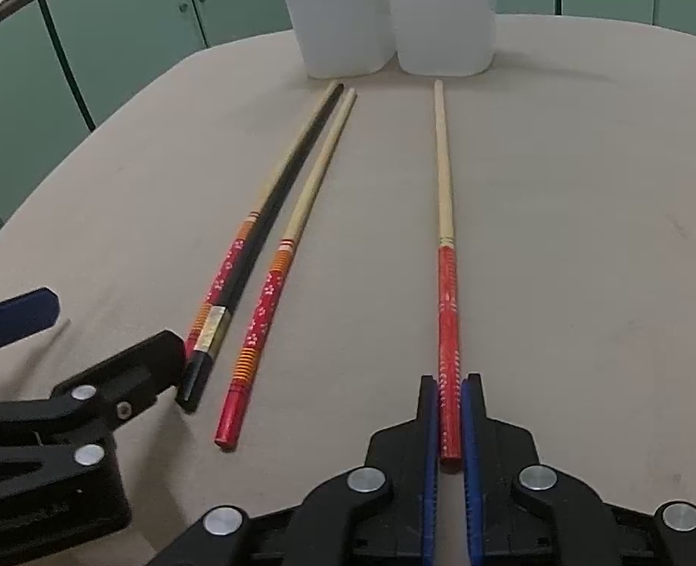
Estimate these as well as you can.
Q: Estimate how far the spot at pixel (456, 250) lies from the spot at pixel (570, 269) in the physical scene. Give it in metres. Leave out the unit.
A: 0.043
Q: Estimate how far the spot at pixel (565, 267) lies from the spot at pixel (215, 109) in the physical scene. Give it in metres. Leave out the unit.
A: 0.294
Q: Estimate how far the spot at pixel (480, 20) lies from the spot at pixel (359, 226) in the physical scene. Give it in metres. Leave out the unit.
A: 0.172
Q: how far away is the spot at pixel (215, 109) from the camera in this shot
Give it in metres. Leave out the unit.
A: 0.339
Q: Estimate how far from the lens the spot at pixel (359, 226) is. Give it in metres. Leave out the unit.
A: 0.192
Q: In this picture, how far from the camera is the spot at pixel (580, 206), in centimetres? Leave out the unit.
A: 16.9
